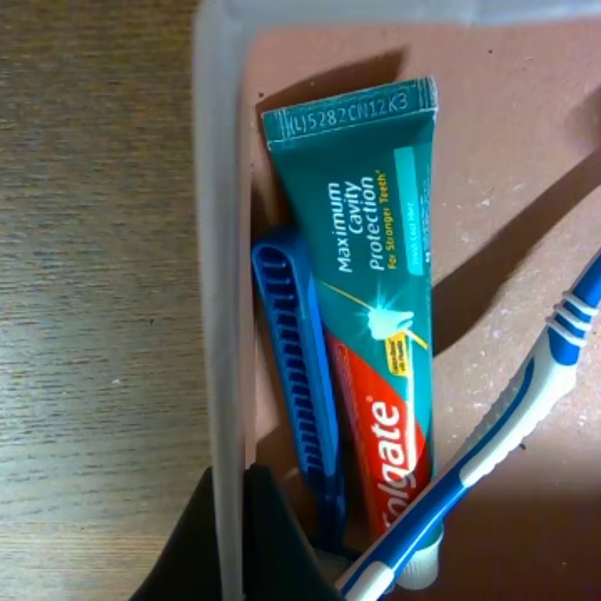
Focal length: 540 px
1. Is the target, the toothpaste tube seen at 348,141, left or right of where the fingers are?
Right.
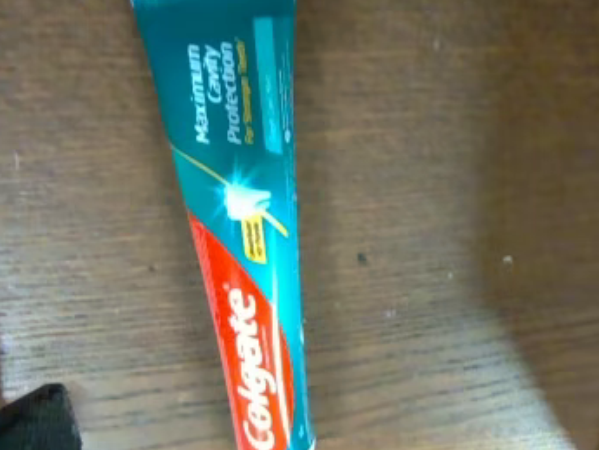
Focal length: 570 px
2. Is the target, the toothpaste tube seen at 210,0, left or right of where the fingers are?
Left.
